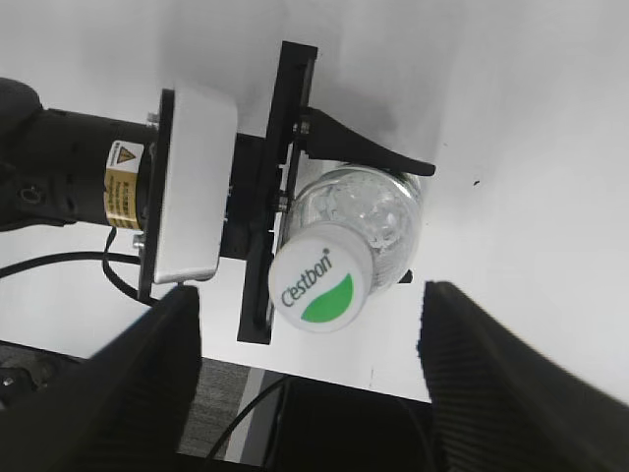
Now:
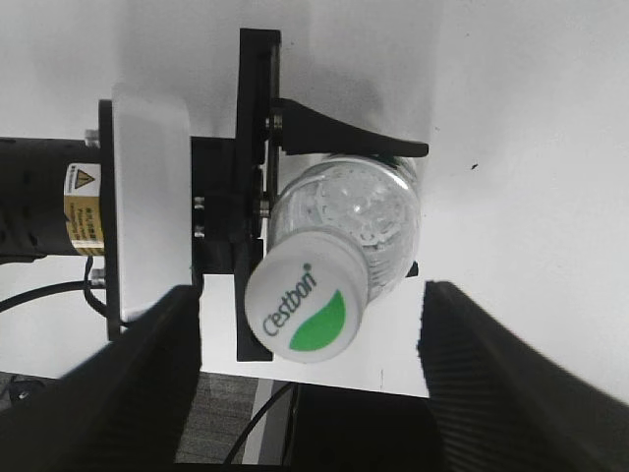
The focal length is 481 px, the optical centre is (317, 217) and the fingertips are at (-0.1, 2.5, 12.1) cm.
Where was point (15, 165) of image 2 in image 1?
[66, 135]
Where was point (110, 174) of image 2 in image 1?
[164, 155]
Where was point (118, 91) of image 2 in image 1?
[180, 84]
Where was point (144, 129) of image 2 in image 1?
[199, 119]
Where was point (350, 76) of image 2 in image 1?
[370, 95]
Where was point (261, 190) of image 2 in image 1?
[279, 188]
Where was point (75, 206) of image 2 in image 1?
[114, 179]
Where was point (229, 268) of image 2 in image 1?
[243, 255]
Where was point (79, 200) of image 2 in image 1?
[119, 174]
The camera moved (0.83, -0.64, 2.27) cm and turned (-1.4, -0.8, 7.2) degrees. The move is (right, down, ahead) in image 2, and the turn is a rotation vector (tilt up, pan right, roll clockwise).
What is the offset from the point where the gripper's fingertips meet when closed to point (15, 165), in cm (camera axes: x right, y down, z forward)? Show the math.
Same point in image 1: (66, 135)
Lens distortion: small
Without the rotation = (66, 135) rotated by (1.4, 0.8, -7.2) degrees = (65, 155)
Shift in x = 65 - 15 = 50 px
Pixels from centre = 65 - 317 = -252 px
Depth = (focal length * move right - pixels from centre * move ahead) / shift = (481 * 0.83 - (-252) * 2.27) / 50 = (399.23 - (-572.04)) / 50 = 971.27 / 50 = 19.4 cm
Right of the camera ≈ -12.0 cm
Down from the camera ≈ -2.1 cm
From the fingertips = (right, down, depth) - fingertips = (-12.0, -2.1, 19.4) - (-0.1, 2.5, 12.1) = (-11.9, -4.6, 7.3) cm
If I closed now, would that point be between the fingertips? no
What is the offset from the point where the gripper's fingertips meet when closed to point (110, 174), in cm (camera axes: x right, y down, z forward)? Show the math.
Same point in image 1: (164, 155)
Lens distortion: small
Without the rotation = (164, 155) rotated by (1.4, 0.8, -7.2) degrees = (164, 163)
Shift in x = 164 - 110 = 54 px
Pixels from centre = 164 - 317 = -153 px
Depth = (focal length * move right - pixels from centre * move ahead) / shift = (481 * 0.83 - (-153) * 2.27) / 54 = (399.23 - (-347.31)) / 54 = 746.54 / 54 = 13.8 cm
Right of the camera = (x - centre x) * depth / focal length = (110 - 317) * 13.8 / 481 = -5.9 cm
Down from the camera = (y - centre y) * depth / focal length = (174 - 217) * 13.8 / 481 = -1.2 cm
From the fingertips = (right, down, depth) - fingertips = (-5.9, -1.2, 13.8) - (-0.1, 2.5, 12.1) = (-5.8, -3.7, 1.7) cm
If I closed now, would that point be between the fingertips? no
